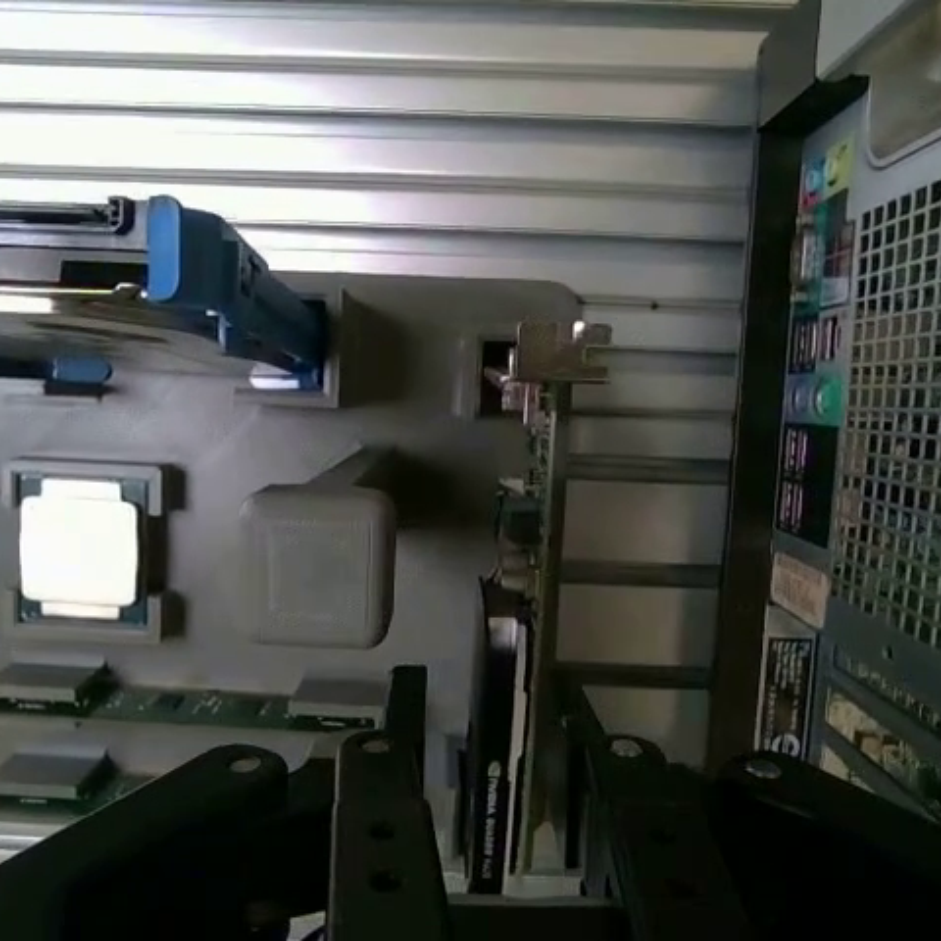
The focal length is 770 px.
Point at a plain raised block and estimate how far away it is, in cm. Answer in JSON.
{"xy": [318, 565], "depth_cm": 14.2}
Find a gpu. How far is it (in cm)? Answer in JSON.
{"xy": [498, 787], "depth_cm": 21.4}
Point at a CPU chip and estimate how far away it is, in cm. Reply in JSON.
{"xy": [77, 547], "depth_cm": 27.1}
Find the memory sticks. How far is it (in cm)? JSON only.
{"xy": [191, 700], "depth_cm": 28.2}
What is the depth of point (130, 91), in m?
0.28
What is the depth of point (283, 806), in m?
0.10
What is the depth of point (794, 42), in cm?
23.1
